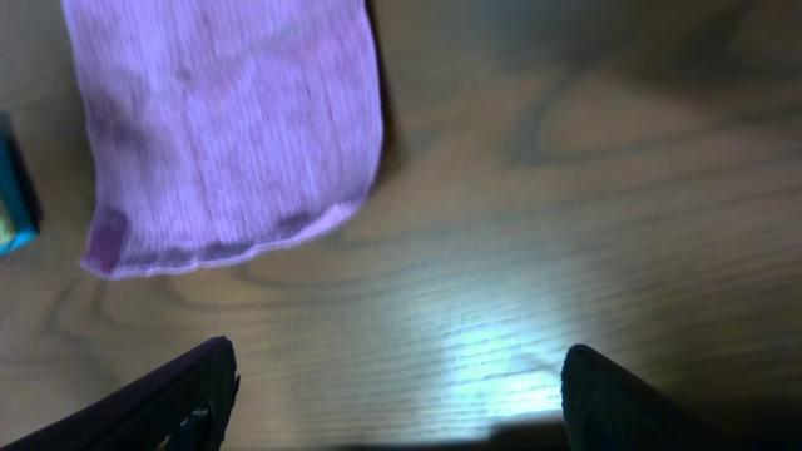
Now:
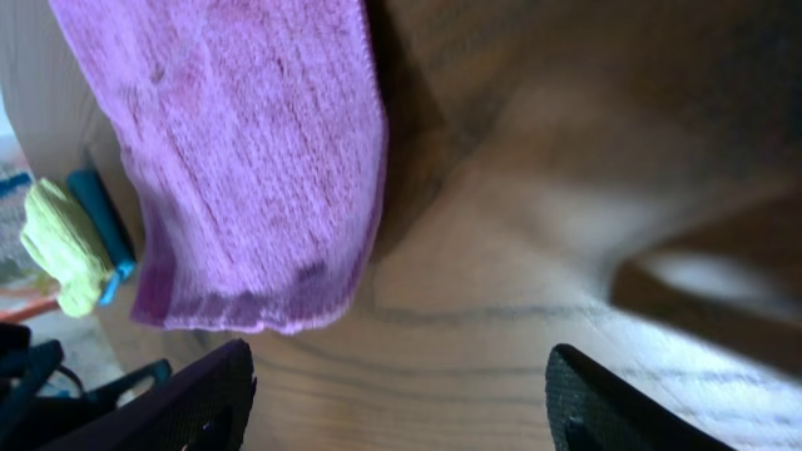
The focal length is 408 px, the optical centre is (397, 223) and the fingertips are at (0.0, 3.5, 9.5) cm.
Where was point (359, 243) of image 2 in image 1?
[349, 196]
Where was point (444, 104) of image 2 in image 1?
[409, 129]
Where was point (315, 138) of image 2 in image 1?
[323, 135]
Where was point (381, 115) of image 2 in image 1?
[378, 127]
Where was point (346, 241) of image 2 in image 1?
[334, 196]
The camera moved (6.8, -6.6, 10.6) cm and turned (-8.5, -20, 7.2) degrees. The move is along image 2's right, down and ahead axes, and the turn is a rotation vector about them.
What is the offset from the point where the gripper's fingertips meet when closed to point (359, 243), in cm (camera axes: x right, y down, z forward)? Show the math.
Same point in image 1: (349, 196)
Lens distortion: small
Corrected for the turn = (349, 196) rotated by (8.5, 20, -7.2) degrees = (487, 130)
Parallax in x = 487 - 359 = 128 px
Pixels from centre = 487 - 397 = 90 px
Depth = (focal length × move right - pixels from centre × move ahead) / parallax = (408 × 6.8 - 90 × 10.6) / 128 = (2774.4 - 954) / 128 = 1820.4 / 128 = 14.2 cm
Right of the camera = (x - centre x) × depth / focal length = (359 - 397) × 14.2 / 408 = -1.3 cm
Down from the camera = (y - centre y) × depth / focal length = (243 - 223) × 14.2 / 408 = 0.7 cm
Offset = (right, down, depth) - fingertips = (-1.3, 0.7, 14.2) - (0.0, 3.5, 9.5) = (-1.3, -2.8, 4.7) cm
If I closed now, would that point be between the fingertips? no
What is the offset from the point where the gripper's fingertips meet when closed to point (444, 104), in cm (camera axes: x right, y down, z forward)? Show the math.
Same point in image 1: (409, 129)
Lens distortion: small
Corrected for the turn = (409, 129) rotated by (8.5, 20, -7.2) degrees = (545, 42)
Parallax in x = 545 - 444 = 101 px
Pixels from centre = 545 - 397 = 148 px
Depth = (focal length × move right - pixels from centre × move ahead) / parallax = (408 × 6.8 - 148 × 10.6) / 101 = (2774.4 - 1568.8) / 101 = 1205.6 / 101 = 11.9 cm
Right of the camera = (x - centre x) × depth / focal length = (444 - 397) × 11.9 / 408 = 1.4 cm
Down from the camera = (y - centre y) × depth / focal length = (104 - 223) × 11.9 / 408 = -3.5 cm
Offset = (right, down, depth) - fingertips = (1.4, -3.5, 11.9) - (0.0, 3.5, 9.5) = (1.4, -7.0, 2.4) cm
If I closed now, would that point be between the fingertips? no
